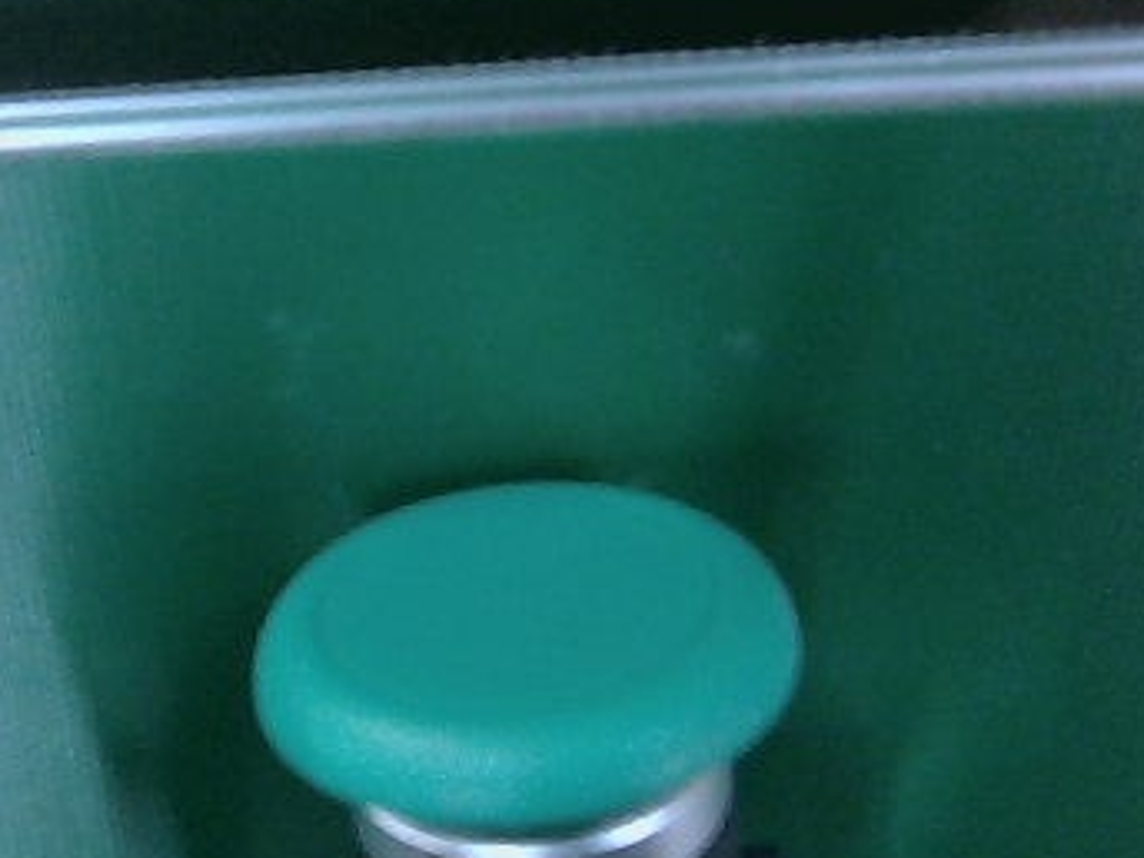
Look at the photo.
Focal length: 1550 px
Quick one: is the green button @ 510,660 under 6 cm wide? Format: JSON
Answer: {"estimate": true}
